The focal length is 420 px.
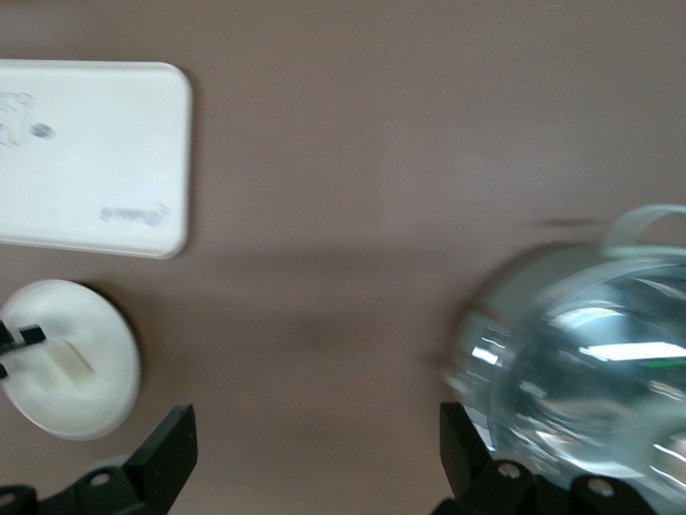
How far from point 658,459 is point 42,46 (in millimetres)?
717

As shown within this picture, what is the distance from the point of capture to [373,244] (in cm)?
44.7

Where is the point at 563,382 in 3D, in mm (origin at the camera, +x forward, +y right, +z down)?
(381, 201, 114)

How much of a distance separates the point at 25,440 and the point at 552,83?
0.777m

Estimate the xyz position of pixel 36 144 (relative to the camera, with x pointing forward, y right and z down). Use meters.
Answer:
(0.500, -0.376, -0.140)

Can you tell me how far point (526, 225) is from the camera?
41.7 cm

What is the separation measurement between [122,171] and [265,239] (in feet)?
0.625

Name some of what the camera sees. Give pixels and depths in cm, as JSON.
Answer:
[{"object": "plate", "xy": [103, 402], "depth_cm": 51.8}, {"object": "bun", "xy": [73, 364], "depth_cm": 52.2}]

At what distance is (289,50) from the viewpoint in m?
0.442

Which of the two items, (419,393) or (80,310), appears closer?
(419,393)

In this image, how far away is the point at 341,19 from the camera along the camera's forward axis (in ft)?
1.408

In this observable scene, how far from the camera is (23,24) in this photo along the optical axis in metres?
0.495

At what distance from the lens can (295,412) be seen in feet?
1.583

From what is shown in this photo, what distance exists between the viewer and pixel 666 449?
0.256 m

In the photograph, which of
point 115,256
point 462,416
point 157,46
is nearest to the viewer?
point 462,416

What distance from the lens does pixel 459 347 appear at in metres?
0.430

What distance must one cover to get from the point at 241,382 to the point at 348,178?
269mm

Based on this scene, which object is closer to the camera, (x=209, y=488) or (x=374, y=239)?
(x=374, y=239)
